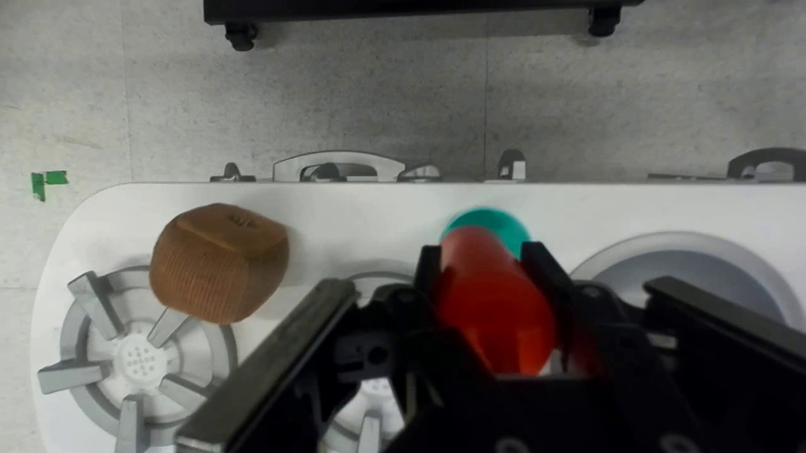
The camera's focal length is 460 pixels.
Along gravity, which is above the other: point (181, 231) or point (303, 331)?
Point (303, 331)

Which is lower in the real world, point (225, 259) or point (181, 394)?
Point (181, 394)

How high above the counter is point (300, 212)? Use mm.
Approx. 0 mm

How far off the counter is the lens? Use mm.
Approx. 307 mm

